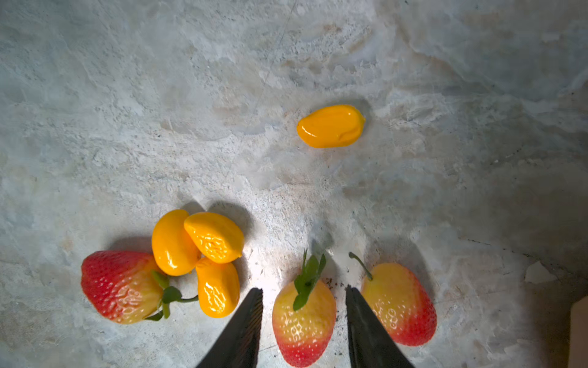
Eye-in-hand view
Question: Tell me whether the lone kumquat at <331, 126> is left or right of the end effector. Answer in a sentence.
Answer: To bring the tool in line with the lone kumquat at <331, 126>, nudge it right.

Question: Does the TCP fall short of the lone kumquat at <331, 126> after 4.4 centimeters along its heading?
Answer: yes

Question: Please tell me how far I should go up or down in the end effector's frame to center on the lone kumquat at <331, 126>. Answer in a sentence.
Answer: Viewed through the wrist-mounted camera, the lone kumquat at <331, 126> is displaced vertically from the gripper's boresight by 6.1 centimeters up.

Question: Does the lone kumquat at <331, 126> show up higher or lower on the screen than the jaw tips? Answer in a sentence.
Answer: In the image, the lone kumquat at <331, 126> appears higher than the jaw tips.

